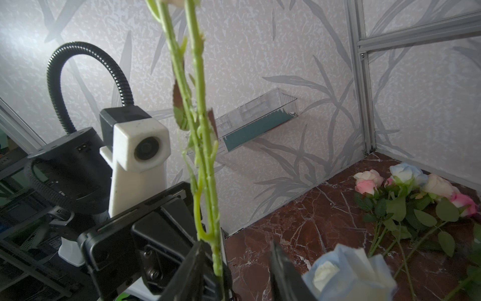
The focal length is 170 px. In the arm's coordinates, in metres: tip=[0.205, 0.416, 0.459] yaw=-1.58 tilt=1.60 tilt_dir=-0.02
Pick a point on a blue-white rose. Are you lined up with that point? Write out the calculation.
Blue-white rose: at (346, 273)
Where the gripper would land, going straight down: below the picture
Offset right in the picture ≈ 0.055 m
Offset up in the picture ≈ 0.002 m
Picture right, in the arm's axes = (cos(yaw), sin(yaw)) = (cos(-1.58), sin(-1.58)) = (-0.009, -1.000)
Picture up, in the arm's axes = (-sin(yaw), cos(yaw)) = (1.000, -0.009)
Move = offset right * picture right + offset up * picture up = 0.055 * (-0.009, -1.000) + 0.002 * (1.000, -0.009) = (0.002, -0.055) m
Goal = tip + move = (0.205, 0.416) + (0.002, -0.055) = (0.207, 0.361) m
Length of the move = sqrt(0.002^2 + (-0.055)^2) = 0.055 m
Lined up (within 0.02 m)? 0.055 >= 0.02, so no
